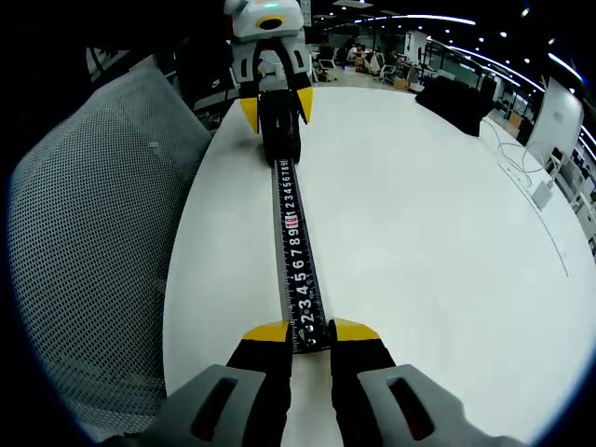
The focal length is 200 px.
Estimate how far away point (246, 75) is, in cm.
17.9
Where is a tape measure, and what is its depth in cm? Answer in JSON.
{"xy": [296, 272], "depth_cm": 13.8}
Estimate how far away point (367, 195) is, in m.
0.200
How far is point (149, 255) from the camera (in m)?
0.159
